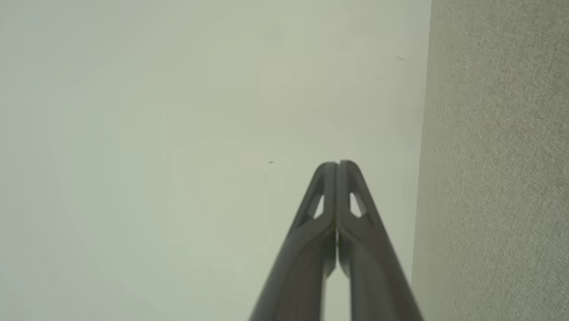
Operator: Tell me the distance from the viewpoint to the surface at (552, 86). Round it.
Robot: Depth: 16 centimeters.
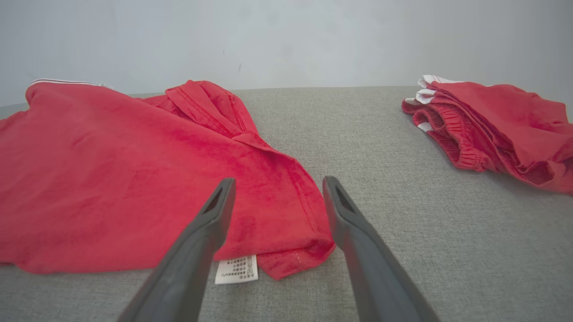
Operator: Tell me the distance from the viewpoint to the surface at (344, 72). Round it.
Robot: Depth: 56 centimeters.
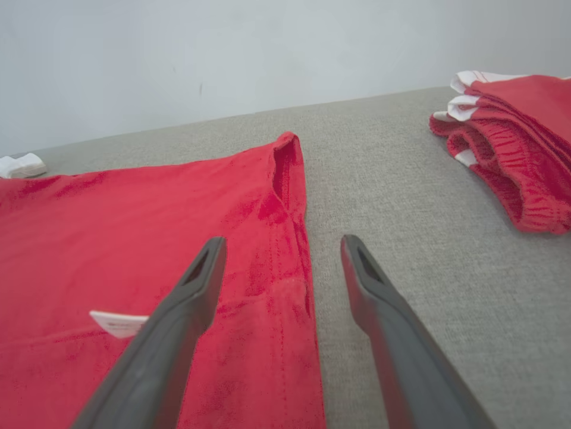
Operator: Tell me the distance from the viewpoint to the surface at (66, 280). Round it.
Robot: Depth: 18 centimeters.
